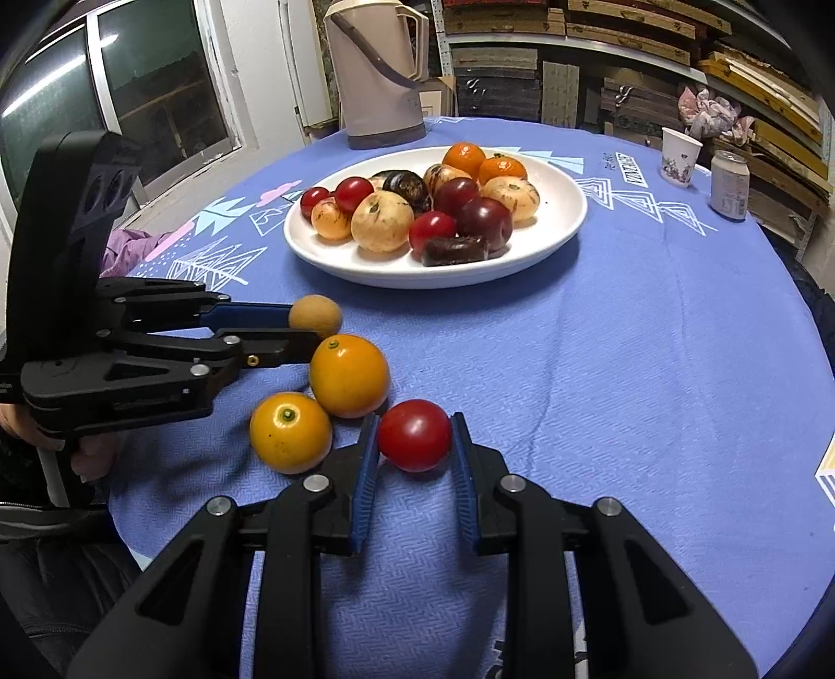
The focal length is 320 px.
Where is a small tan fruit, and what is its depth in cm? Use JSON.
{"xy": [316, 315], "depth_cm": 16.5}
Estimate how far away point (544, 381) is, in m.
0.15
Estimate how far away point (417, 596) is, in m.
0.09
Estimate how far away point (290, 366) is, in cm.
18.2
